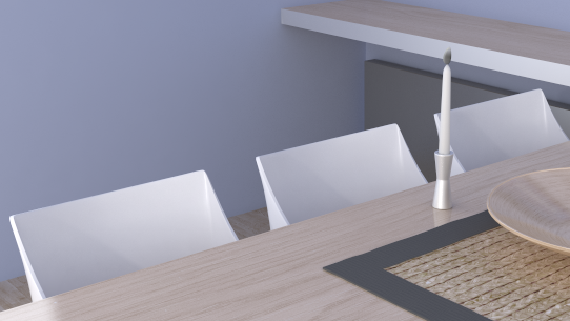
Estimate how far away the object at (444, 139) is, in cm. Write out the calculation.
Edge pixels: (445, 50), (442, 210)
Real size ≈ 33.9 cm
Size in the image = √((445 - 442)² + (210 - 50)²) = 160 px
Focal length ≈ 930 px
Depth = focal length × real size / size in the image = 930 × 33.9 / 160 = 197.0 cm
